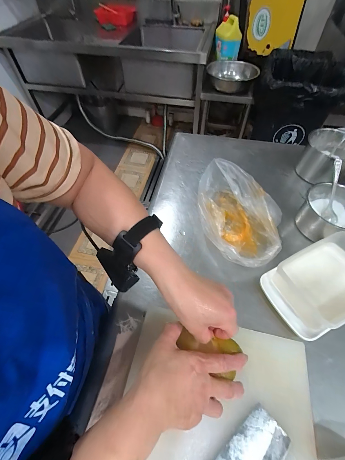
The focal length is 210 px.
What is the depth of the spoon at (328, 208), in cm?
50.3
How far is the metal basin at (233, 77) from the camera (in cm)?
133.5
